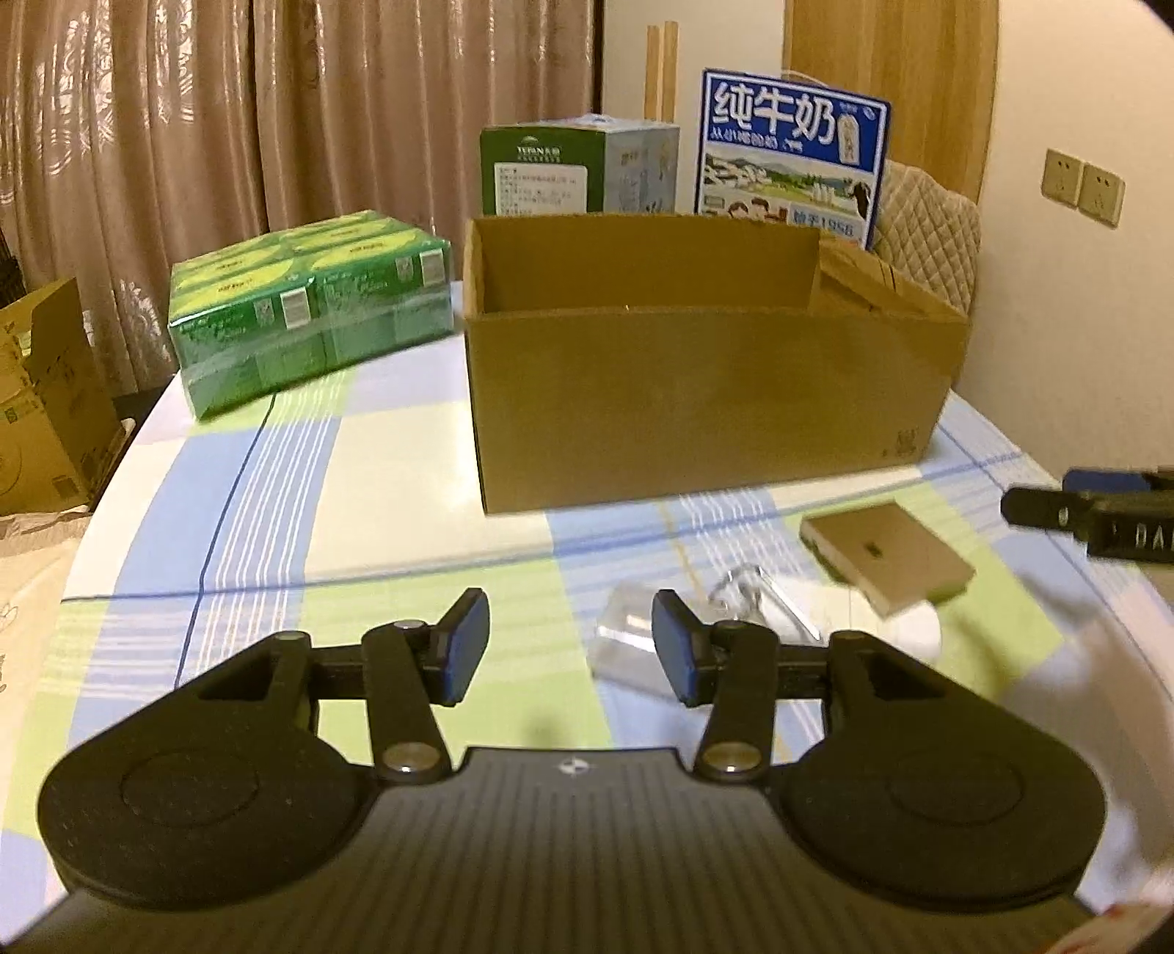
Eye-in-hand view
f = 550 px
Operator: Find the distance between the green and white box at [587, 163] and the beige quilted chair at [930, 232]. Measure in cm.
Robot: 62.7
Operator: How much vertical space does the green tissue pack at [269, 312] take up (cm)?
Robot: 10.1
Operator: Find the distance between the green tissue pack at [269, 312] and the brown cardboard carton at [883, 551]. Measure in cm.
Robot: 47.6
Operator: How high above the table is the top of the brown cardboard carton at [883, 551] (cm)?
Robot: 2.5
